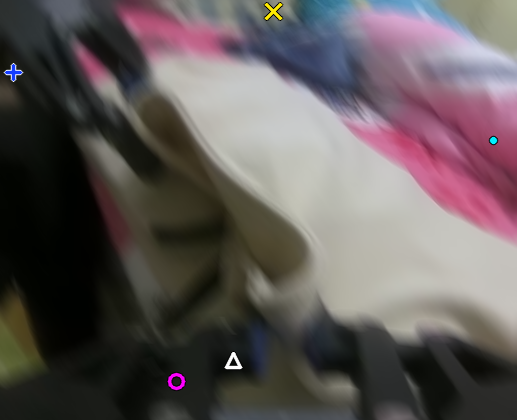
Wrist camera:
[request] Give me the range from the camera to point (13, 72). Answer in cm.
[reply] around 14.4 cm
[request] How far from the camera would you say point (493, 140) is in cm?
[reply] around 58.3 cm
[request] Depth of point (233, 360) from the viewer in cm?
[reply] around 8.8 cm
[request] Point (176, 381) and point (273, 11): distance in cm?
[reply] around 127.7 cm
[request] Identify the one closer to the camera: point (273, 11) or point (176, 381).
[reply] point (176, 381)
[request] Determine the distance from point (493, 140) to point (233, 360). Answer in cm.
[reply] around 67.2 cm
